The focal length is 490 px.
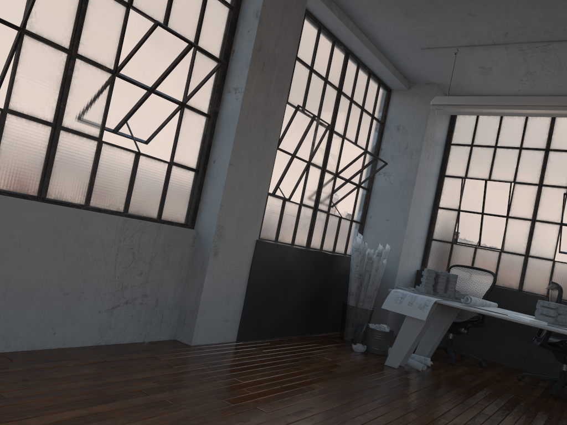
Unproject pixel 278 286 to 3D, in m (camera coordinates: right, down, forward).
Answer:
(-0.05, 0.57, 4.64)

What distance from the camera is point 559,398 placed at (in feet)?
15.3

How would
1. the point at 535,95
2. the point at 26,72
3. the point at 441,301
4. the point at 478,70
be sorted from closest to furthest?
the point at 26,72 → the point at 441,301 → the point at 478,70 → the point at 535,95

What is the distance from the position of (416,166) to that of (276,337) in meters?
2.91

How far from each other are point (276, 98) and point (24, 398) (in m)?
2.93

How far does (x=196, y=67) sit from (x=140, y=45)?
465 mm

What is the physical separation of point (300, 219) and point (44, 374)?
3152 millimetres

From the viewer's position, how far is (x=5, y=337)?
111 inches

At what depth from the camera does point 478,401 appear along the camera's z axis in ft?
12.8

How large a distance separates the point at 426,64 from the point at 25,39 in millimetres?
4352

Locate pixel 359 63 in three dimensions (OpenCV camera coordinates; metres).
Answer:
(0.88, -1.90, 5.73)

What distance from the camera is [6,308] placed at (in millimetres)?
2798

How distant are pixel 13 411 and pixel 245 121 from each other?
8.48 ft

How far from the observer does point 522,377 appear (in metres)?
5.10

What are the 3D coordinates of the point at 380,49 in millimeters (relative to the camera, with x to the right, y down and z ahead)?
(1095, -1991, 5528)

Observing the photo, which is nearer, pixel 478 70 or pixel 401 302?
pixel 401 302

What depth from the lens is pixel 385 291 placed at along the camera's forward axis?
618cm

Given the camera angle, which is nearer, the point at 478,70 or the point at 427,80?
the point at 478,70

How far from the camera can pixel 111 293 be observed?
336 cm

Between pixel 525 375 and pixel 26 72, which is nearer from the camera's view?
pixel 26 72

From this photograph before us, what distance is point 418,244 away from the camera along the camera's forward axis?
21.6ft

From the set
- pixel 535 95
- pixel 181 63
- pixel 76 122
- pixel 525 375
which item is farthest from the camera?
pixel 535 95

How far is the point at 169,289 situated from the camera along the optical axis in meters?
3.78
